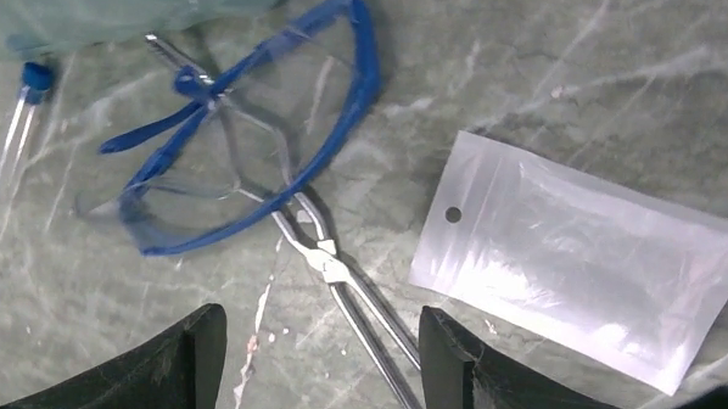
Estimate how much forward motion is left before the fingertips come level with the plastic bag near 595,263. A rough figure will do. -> Around 0.03 meters.
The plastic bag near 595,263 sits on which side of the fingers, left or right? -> Right.
